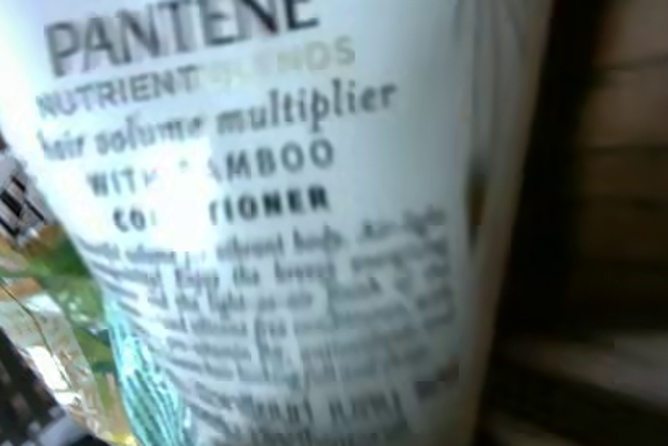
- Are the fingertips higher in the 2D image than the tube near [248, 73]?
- No
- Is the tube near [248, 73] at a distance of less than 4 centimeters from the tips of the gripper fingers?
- No
